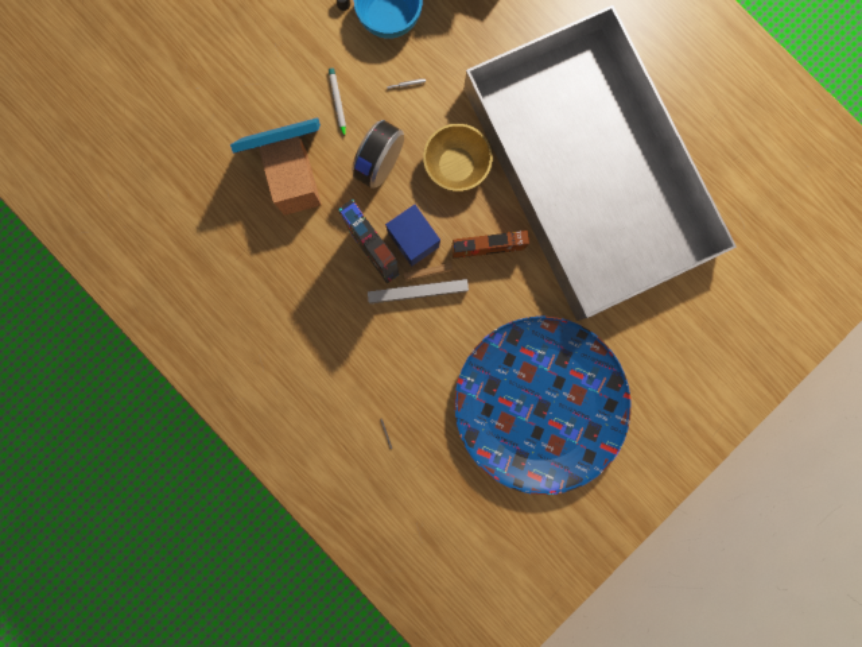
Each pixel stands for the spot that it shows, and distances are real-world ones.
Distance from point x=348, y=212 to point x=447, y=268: 168 mm
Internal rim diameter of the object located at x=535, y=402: 230 mm
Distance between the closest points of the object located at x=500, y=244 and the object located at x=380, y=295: 34 mm
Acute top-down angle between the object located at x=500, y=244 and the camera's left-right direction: 7 degrees
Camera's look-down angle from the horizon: 85 degrees
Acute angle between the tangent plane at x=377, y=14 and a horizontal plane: 0 degrees
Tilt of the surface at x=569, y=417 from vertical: 90 degrees
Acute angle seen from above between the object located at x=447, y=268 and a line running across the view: 13 degrees
